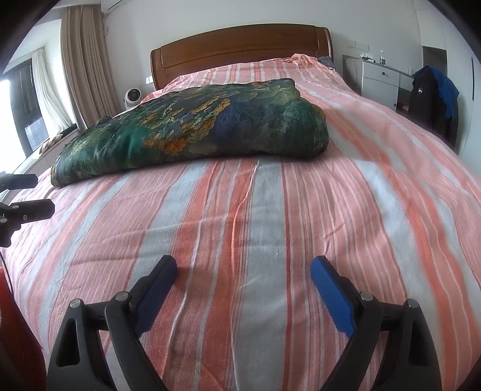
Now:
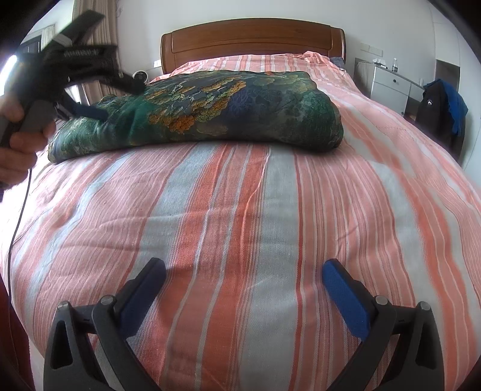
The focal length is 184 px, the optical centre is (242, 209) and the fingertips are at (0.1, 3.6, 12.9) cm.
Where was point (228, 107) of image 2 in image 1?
[215, 126]
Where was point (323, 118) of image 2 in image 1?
[305, 127]
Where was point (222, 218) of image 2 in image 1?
[214, 225]
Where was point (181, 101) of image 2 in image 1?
[172, 124]
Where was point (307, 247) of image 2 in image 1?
[294, 247]
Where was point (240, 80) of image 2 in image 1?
[225, 98]
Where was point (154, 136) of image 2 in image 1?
[150, 158]
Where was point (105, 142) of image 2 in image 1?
[105, 165]
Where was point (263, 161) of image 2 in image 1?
[251, 172]
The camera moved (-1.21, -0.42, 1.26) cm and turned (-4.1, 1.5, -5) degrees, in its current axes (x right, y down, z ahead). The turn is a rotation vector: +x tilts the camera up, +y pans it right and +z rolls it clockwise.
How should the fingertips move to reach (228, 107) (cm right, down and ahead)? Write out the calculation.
In image 1: (215, 126)
Lens distortion: too large to triangulate
Depth by eye ≈ 17.6 cm
Right of the camera ≈ -1.4 cm
Down from the camera ≈ -11.0 cm
From the fingertips = (right, down, depth) - fingertips = (-1.4, -11.0, 17.6) - (0.1, 3.6, 12.9) = (-1.5, -14.6, 4.7) cm
Would closing now pinch that exact spot? no
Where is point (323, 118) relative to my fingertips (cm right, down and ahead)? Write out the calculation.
In image 1: (305, 127)
Lens distortion: too large to triangulate
Depth by eye ≈ 17.2 cm
Right of the camera ≈ 9.0 cm
Down from the camera ≈ -10.1 cm
From the fingertips = (right, down, depth) - fingertips = (9.0, -10.1, 17.2) - (0.1, 3.6, 12.9) = (8.9, -13.7, 4.3) cm
Would closing now pinch that exact spot? no
